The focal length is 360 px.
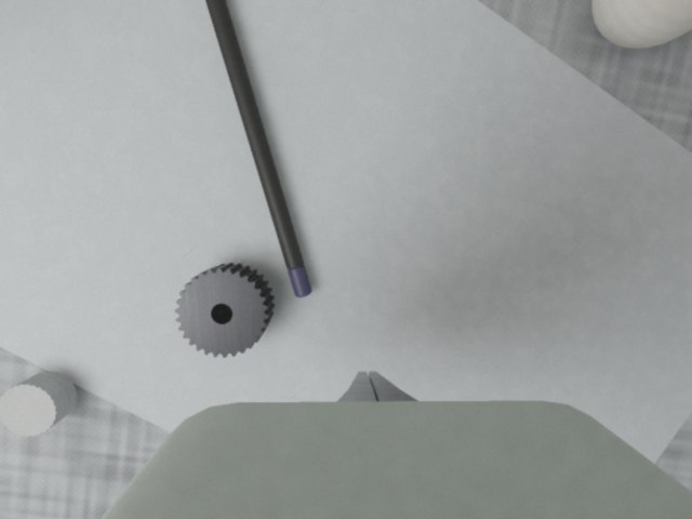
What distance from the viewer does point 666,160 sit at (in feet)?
0.510

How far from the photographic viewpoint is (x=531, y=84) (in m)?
0.149

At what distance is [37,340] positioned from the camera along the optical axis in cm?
15.1

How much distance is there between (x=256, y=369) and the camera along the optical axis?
0.157 m

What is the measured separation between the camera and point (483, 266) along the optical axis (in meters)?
0.157

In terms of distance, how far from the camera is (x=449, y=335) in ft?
0.524

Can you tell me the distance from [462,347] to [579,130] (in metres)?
0.106

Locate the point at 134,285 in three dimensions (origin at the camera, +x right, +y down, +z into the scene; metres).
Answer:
(-0.089, 0.011, 0.150)

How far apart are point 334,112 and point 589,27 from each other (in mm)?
112

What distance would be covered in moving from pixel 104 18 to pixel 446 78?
136 mm

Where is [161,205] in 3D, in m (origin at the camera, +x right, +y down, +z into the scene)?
(-0.076, -0.022, 0.147)

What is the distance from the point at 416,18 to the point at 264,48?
0.204 feet

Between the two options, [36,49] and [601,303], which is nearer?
[36,49]

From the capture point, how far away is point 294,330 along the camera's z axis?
0.156 metres

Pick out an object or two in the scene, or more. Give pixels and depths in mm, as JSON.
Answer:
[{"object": "gear", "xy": [215, 320], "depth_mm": 137}, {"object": "pen", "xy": [258, 145], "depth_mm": 139}, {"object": "cap", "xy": [37, 403], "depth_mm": 141}]

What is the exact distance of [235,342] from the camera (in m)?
0.137
